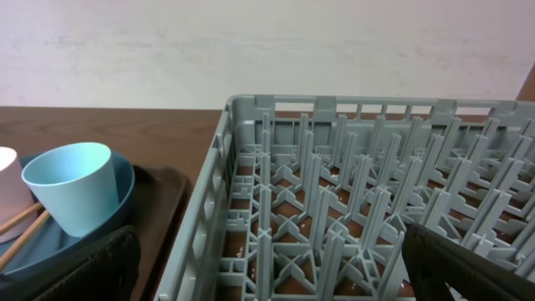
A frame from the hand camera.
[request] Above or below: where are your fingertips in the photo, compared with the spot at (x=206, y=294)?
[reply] above
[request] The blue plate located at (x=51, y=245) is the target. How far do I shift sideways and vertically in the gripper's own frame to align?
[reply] left: 227 millimeters, down: 140 millimeters
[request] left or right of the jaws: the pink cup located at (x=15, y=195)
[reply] left
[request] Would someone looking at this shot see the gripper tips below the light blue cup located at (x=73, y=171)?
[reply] yes
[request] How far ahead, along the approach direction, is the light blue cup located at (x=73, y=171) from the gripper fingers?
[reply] around 188 millimeters
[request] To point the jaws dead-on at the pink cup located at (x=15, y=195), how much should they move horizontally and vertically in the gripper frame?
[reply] left: 256 millimeters, down: 86 millimeters
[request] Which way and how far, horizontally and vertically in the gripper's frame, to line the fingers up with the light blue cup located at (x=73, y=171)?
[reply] left: 215 millimeters, down: 76 millimeters
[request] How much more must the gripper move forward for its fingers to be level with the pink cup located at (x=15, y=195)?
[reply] around 157 millimeters
